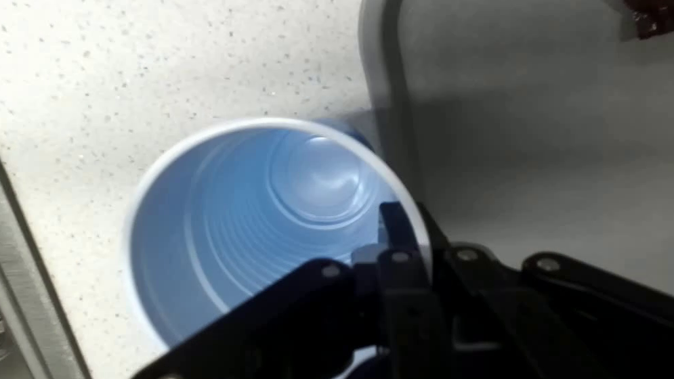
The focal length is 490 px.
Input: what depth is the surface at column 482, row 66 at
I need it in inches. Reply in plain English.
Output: In camera coordinates, the surface at column 482, row 66 has a depth of 10.4 inches.
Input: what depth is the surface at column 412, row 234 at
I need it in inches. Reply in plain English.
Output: In camera coordinates, the surface at column 412, row 234 has a depth of 5.6 inches.
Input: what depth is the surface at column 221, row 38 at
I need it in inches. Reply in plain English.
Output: In camera coordinates, the surface at column 221, row 38 has a depth of 10.2 inches.
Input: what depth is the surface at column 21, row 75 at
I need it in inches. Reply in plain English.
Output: In camera coordinates, the surface at column 21, row 75 has a depth of 10.6 inches.
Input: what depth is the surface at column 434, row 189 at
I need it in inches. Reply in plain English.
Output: In camera coordinates, the surface at column 434, row 189 has a depth of 11.7 inches.
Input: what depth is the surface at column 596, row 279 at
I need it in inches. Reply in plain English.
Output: In camera coordinates, the surface at column 596, row 279 has a depth of 4.7 inches.
